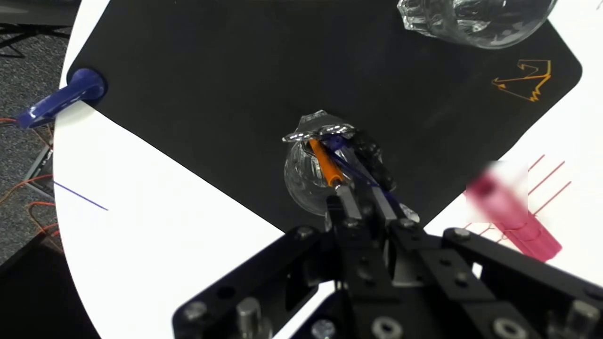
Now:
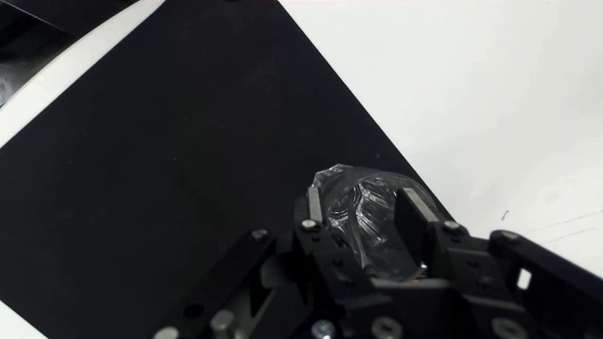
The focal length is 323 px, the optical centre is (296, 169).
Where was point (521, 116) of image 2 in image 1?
out of view
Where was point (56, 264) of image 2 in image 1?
[182, 105]
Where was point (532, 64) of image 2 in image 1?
out of view
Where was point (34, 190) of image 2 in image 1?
[149, 37]
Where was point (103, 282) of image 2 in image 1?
[223, 118]
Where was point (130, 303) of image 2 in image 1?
[248, 134]
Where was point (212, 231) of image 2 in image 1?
[310, 58]
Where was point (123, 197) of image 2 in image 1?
[226, 34]
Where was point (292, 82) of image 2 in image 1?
out of view
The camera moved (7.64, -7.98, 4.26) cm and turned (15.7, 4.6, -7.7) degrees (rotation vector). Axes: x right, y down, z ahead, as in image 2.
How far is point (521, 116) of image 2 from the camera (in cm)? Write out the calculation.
In image 1: out of view, so can't triangulate
Depth ≈ 33.1 cm
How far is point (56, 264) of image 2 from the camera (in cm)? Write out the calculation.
In image 1: (182, 105)
Lens distortion: small
With the camera's turn undone = (182, 105) rotated by (-15.7, -4.6, 7.7) degrees = (159, 177)
Disparity in x = 159 − 56 = 103 px
Pixels from centre = 159 − 296 = -137 px
Depth = (focal length × move right − pixels from centre × move ahead) ÷ disparity = (323 × 7.64 − (-137) × 4.26) ÷ 103 = (2467.72 − (-583.62)) ÷ 103 = 3051.34 ÷ 103 = 29.6 cm
